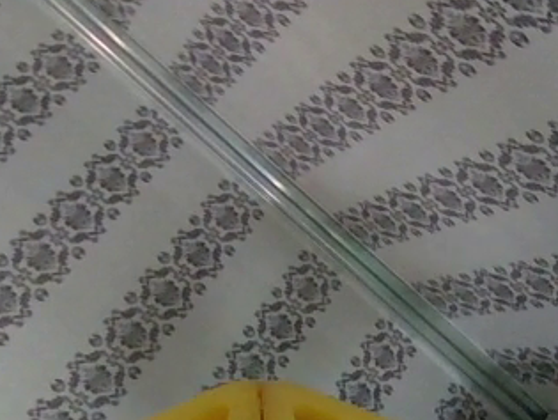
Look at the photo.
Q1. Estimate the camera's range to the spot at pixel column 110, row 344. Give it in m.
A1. 0.777

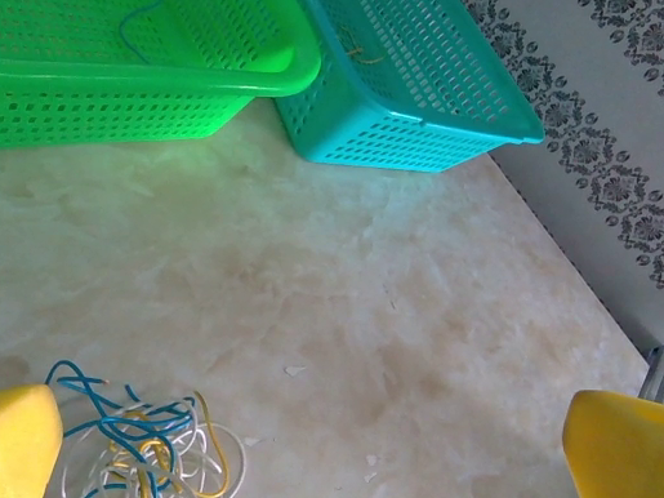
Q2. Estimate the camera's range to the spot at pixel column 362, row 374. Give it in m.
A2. 0.344

